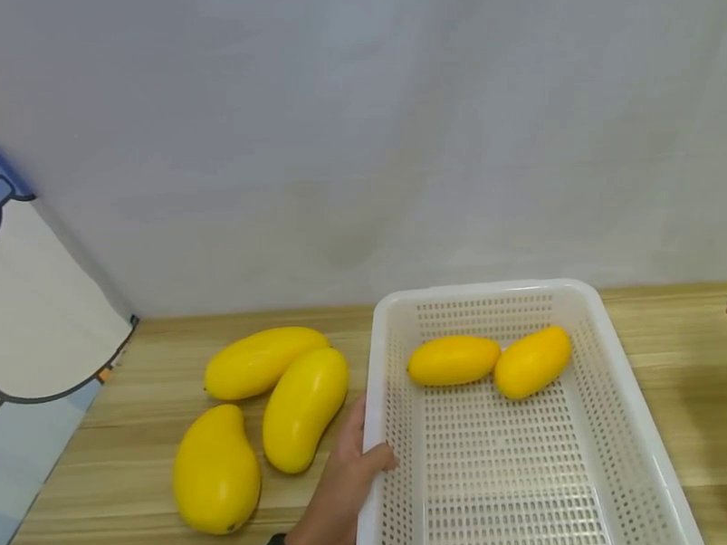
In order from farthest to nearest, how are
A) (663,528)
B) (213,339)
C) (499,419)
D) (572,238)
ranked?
(213,339)
(572,238)
(499,419)
(663,528)

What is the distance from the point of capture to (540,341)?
0.546 m

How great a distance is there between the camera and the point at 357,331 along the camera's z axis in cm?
68.5

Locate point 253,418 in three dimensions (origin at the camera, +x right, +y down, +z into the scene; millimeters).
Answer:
(-129, 195, 593)

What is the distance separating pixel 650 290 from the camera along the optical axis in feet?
2.046

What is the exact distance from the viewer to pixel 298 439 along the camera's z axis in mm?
534

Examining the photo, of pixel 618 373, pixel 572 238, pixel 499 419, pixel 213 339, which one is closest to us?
pixel 618 373

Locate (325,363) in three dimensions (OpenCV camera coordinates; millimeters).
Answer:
(-44, 123, 580)

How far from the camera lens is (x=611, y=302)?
2.063 feet

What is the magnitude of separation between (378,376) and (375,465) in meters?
0.106

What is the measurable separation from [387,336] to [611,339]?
247 mm

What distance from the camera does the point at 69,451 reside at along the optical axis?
0.634 meters

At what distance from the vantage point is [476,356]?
1.829 feet

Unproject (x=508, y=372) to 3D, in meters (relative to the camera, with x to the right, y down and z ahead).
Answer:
(0.170, 0.131, 0.526)

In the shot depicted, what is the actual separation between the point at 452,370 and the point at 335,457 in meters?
0.189

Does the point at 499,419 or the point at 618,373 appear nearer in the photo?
the point at 618,373

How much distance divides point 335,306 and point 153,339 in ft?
0.892

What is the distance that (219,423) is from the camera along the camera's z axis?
0.563 metres

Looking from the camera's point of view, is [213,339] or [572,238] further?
[213,339]

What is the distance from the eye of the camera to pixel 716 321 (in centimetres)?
55.7

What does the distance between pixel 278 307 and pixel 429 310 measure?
243 mm

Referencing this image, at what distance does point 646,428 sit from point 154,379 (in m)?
0.625
